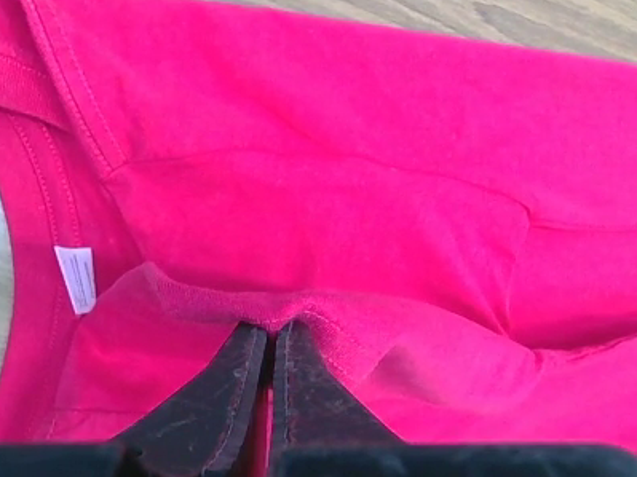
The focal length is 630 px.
How far is the white neck label seen at (77, 279) from where the picture was taken (millimetres)? Digits only.

243

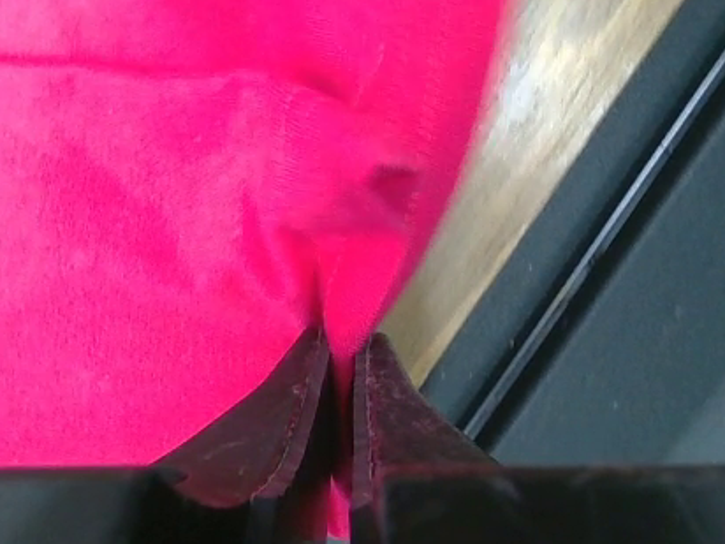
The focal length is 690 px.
How far is the black rail seen at (720, 277) from where the picture was taken (millimetres)? Digits only.

157

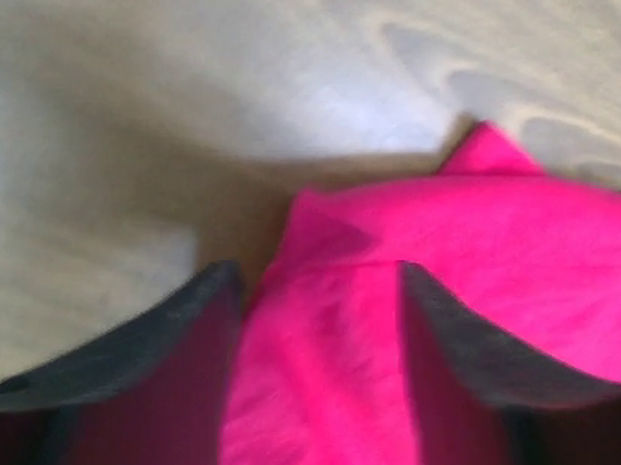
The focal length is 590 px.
How far is the shirt seen at (531, 260) from where the picture was taken (millimetres)? Digits only.

198

